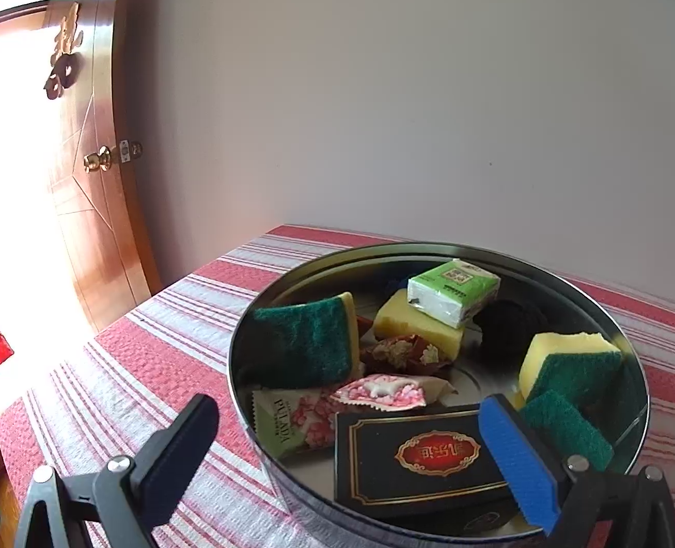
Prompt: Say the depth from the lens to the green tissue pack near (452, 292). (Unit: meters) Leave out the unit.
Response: 0.209

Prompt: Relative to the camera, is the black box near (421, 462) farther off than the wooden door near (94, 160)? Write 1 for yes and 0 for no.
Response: 0

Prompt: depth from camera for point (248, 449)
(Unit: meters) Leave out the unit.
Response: 0.165

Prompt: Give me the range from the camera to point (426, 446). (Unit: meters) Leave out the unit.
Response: 0.111

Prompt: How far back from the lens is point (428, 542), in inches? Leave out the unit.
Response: 2.5

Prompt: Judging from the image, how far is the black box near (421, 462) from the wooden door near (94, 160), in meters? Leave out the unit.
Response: 0.796

